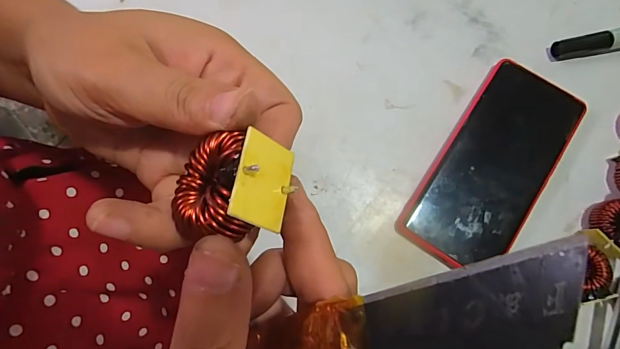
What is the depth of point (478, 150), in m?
0.272
